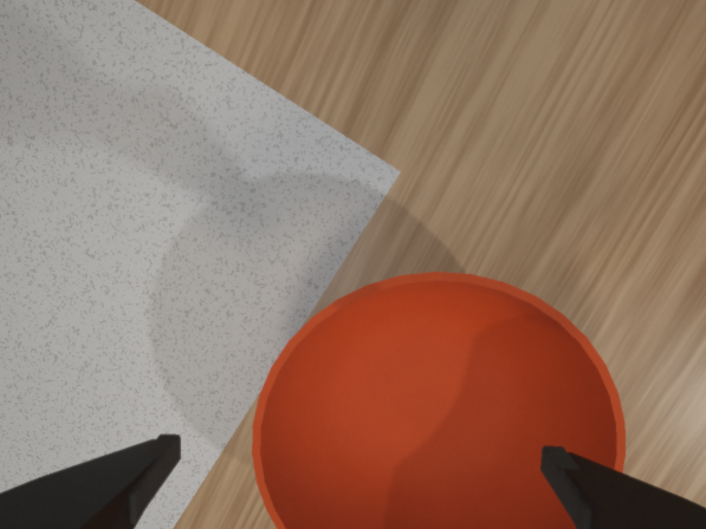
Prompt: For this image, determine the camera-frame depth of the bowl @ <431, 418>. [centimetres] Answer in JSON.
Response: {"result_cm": 21.6}

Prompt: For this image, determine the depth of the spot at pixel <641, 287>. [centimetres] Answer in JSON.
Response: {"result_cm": 20.6}

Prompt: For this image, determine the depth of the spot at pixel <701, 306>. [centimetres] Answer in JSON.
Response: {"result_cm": 20.7}

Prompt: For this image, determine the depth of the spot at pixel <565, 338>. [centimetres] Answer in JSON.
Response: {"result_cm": 17.1}

